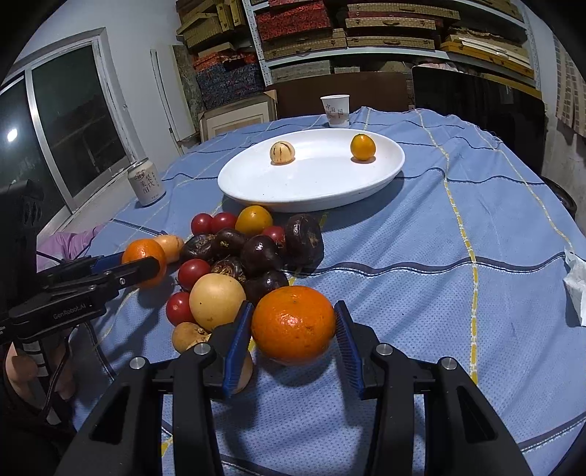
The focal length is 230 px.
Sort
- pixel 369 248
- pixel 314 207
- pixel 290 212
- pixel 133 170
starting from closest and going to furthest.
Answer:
pixel 369 248 → pixel 314 207 → pixel 290 212 → pixel 133 170

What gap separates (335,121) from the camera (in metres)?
0.50

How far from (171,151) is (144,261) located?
1600 millimetres

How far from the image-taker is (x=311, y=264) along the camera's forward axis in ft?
0.61

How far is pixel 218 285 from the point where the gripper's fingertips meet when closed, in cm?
5.3

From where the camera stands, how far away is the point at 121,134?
1.00 meters

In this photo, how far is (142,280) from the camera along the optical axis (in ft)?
0.50

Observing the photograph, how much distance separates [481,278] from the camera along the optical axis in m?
0.13

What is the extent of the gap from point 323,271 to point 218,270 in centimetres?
8.5

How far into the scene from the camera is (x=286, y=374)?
122 millimetres

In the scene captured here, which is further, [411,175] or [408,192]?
[411,175]

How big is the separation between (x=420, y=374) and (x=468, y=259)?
0.443 ft

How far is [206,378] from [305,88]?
152.0cm

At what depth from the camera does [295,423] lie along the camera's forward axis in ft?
0.32

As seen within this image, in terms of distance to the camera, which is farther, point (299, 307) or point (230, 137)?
point (230, 137)

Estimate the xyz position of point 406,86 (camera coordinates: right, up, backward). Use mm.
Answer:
(652, 950, -935)

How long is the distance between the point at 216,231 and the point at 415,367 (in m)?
0.21

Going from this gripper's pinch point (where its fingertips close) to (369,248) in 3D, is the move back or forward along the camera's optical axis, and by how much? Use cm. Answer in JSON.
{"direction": "forward", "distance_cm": 5.5}

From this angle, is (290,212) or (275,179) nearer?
(290,212)

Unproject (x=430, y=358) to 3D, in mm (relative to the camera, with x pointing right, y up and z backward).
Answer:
(82, -66, -106)

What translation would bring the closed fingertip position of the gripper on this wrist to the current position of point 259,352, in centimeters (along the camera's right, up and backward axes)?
(-2.4, -3.1, -0.7)

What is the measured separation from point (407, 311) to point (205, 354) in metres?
0.13

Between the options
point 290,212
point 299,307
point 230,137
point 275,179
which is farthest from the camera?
point 230,137

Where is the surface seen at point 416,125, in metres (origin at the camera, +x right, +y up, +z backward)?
(0.305, 0.311, -0.442)

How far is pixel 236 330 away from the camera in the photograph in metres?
0.09

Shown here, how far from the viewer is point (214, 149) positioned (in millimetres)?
586

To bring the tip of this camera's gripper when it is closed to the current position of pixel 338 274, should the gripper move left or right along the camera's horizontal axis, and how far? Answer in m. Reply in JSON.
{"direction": "right", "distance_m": 0.033}
